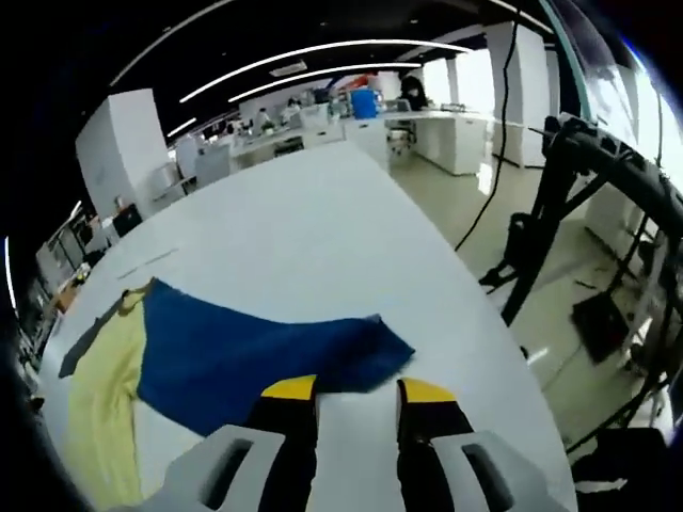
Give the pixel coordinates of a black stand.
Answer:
(555, 212)

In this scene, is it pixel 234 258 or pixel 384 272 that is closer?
pixel 384 272

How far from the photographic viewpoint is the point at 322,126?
71.58 inches

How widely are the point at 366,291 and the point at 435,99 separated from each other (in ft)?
18.302

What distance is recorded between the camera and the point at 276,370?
0.154 metres

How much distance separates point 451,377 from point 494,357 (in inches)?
1.45

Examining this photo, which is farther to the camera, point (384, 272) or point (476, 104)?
point (476, 104)

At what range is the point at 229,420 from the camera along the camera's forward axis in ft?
0.419

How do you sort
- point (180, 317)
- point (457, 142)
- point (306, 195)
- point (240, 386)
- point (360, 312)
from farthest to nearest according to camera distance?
point (457, 142), point (306, 195), point (180, 317), point (360, 312), point (240, 386)

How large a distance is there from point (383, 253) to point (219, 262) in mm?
242

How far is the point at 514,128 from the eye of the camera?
88.47 inches

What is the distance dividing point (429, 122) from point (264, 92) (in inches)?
192.25

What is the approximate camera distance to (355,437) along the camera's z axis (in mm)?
116

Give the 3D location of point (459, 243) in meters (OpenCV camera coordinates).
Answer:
(0.740, -0.219, 1.451)

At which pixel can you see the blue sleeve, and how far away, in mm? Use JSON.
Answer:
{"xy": [245, 352], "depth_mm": 169}

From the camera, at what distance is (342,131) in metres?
1.873

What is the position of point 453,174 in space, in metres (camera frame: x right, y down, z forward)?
(1.222, -1.234, 2.391)

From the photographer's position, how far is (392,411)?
126mm

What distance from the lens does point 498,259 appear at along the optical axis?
4.186ft
